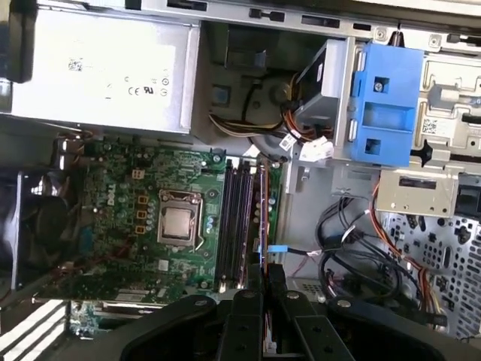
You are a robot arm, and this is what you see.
Scanning the image from left to right, is the CPU socket passed before the blue drive bracket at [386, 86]?
=> Yes
Suppose the blue drive bracket gets bumped leftward in the photo. Does that move it toward the centre?
=> Yes
A graduated filter darkens the photo progressively toward its bottom edge. Which of the CPU socket or the blue drive bracket gets darkened more?
=> The CPU socket
If the CPU socket and the blue drive bracket swapped places, would the CPU socket look smaller to the camera afterward?
=> No
If you cropped rows off the top of the photo one at a time, which of the CPU socket or the blue drive bracket would disappear first?
=> The blue drive bracket
